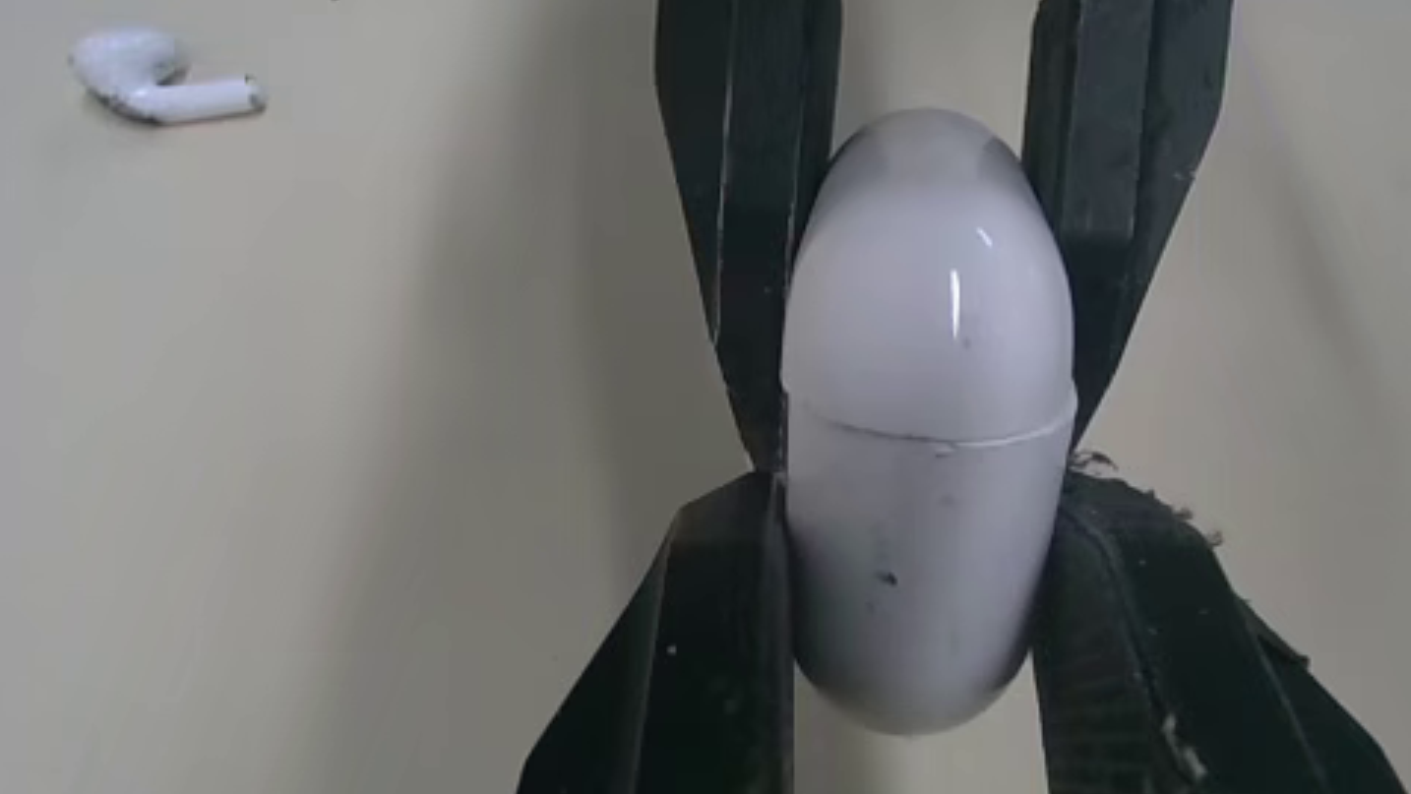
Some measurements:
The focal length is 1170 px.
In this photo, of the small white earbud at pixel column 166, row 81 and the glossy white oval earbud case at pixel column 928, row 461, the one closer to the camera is the glossy white oval earbud case.
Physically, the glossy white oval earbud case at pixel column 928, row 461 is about 1.8 in in length.
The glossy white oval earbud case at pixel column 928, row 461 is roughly 0.8 in across.
